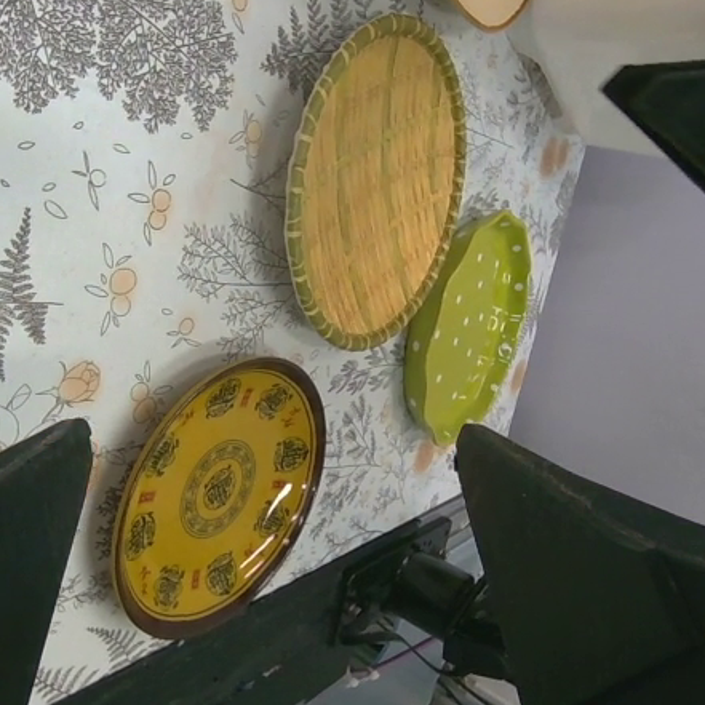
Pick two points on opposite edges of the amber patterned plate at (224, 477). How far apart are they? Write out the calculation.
Actual size ~ 14.8 cm
Edge pixels: (145, 630), (291, 363)
Size in pixels = sqrt((291 - 145)**2 + (630 - 363)**2) = 304 px
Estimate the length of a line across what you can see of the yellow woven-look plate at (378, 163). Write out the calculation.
Actual size ~ 17.2 cm
Edge pixels: (339, 346), (412, 17)
Size in pixels = sqrt((412 - 339)**2 + (346 - 17)**2) = 337 px
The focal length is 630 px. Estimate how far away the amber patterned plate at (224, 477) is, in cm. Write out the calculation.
Depth = focal length * actual size / size in pixels = 630 * 14.8 / 304 = 30.7 cm
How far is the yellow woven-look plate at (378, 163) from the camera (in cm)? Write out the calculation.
Depth = focal length * actual size / size in pixels = 630 * 17.2 / 337 = 32.2 cm
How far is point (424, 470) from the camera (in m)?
0.563
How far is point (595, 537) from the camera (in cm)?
8.5
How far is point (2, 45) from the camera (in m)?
0.191
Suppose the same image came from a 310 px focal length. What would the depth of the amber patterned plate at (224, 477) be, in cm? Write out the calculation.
Depth = focal length * actual size / size in pixels = 310 * 14.8 / 304 = 15.1 cm
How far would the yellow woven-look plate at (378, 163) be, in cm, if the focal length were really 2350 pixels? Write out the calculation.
Depth = focal length * actual size / size in pixels = 2350 * 17.2 / 337 = 119.9 cm
